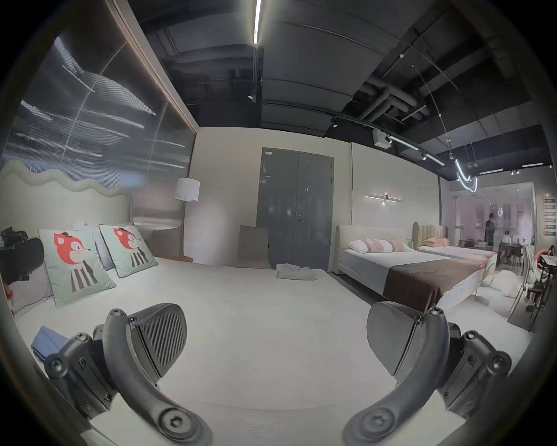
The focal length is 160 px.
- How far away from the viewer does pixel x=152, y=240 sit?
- about 1.76 m
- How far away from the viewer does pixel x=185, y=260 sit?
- about 1.80 m
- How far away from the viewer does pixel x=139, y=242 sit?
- about 0.98 m
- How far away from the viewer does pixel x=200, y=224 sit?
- about 2.80 m
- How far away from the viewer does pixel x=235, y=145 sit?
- about 2.88 m
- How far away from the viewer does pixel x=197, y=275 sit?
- about 1.04 m
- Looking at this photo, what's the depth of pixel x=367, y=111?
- about 2.64 m
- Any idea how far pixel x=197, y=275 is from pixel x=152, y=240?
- about 1.33 m
